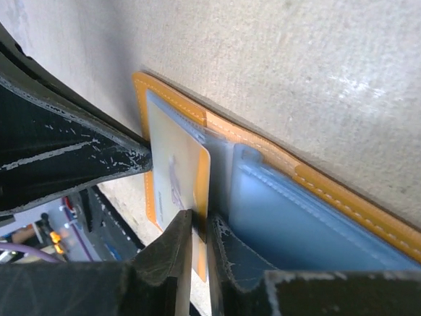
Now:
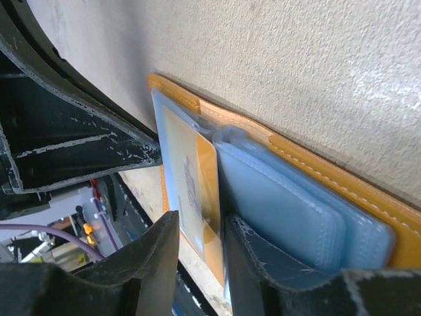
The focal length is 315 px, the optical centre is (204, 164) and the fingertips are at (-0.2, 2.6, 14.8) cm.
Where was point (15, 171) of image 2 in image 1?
out of view
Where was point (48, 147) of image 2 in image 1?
[21, 162]
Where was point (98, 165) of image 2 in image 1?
[79, 177]
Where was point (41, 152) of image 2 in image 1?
[12, 168]
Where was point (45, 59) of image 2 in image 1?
[9, 58]
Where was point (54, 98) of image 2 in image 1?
[24, 104]
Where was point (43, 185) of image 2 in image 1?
[16, 206]
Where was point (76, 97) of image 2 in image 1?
[51, 101]
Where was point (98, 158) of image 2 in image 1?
[78, 169]
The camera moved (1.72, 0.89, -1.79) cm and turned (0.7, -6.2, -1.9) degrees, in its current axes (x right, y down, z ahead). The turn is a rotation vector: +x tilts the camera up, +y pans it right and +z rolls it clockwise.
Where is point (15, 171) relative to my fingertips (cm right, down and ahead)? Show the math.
Same point in image 1: out of view, so can't triangulate
Estimated depth ≈ 15.7 cm
Right of the camera = (x − centre x) × depth ÷ focal length = (15 − 204) × 15.7 ÷ 315 = -9.4 cm
Down from the camera = (y − centre y) × depth ÷ focal length = (171 − 164) × 15.7 ÷ 315 = 0.3 cm
Offset = (right, down, depth) − fingertips = (-9.4, 0.3, 15.7) − (-0.2, 2.6, 14.8) = (-9.2, -2.3, 0.9) cm
Between the fingers? no
